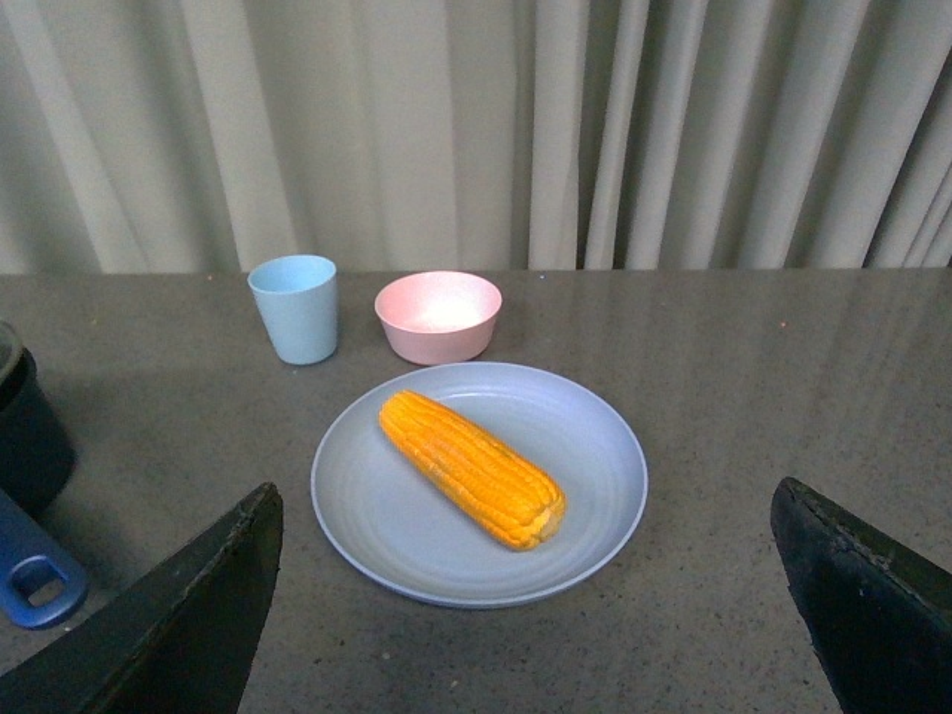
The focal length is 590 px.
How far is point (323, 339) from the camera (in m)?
0.539
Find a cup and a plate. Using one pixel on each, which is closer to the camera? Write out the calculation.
Cup: pixel (308, 338), depth ≈ 52.9 cm
Plate: pixel (384, 516), depth ≈ 38.4 cm
Depths: 38.4 < 52.9
Closer to the camera: plate
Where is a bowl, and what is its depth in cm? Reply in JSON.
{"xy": [438, 313], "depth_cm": 60.5}
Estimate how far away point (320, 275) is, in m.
0.549
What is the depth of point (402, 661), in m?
0.310
